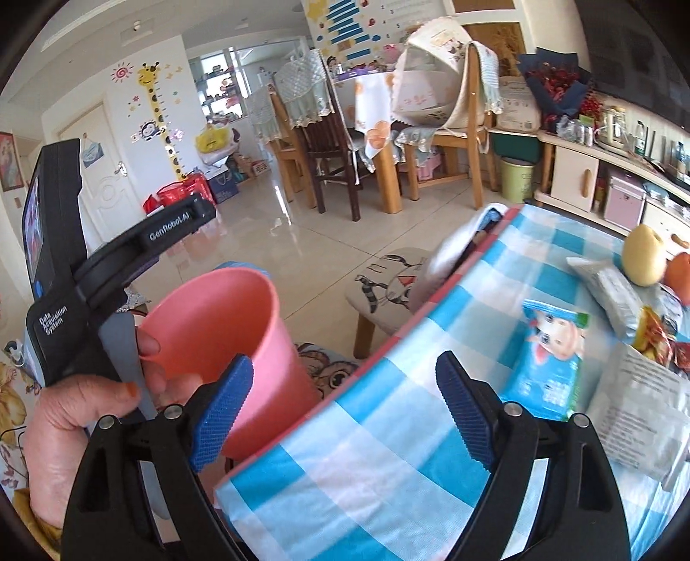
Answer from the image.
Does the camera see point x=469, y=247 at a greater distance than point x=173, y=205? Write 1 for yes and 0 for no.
1
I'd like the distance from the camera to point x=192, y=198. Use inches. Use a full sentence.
From where the picture was taken, point x=192, y=198 is about 4.9 inches away.
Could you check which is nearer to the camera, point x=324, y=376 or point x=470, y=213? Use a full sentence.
Comparing how far point x=324, y=376 and point x=470, y=213 are from the camera, the nearer is point x=324, y=376.
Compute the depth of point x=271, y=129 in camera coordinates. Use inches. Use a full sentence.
Measured from the camera, point x=271, y=129 is 56.2 inches away.
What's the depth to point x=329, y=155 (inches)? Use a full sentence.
From the viewpoint of this photo, point x=329, y=155 is 51.4 inches away.
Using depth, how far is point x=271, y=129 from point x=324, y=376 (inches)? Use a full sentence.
From point x=271, y=129 to point x=324, y=376 it is 61.8 inches.
